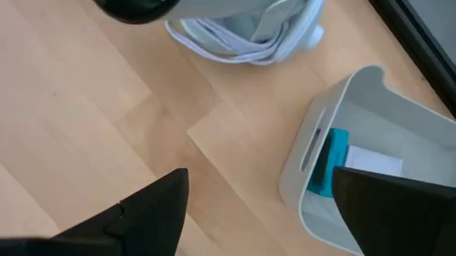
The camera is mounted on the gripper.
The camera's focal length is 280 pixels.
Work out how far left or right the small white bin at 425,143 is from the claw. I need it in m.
0.20 meters right, roughly.
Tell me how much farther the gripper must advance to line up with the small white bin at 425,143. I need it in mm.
182 millimeters more.
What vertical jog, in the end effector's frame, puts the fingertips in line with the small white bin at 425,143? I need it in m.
Move the gripper 0.06 meters down.
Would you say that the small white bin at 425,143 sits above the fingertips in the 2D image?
Yes.
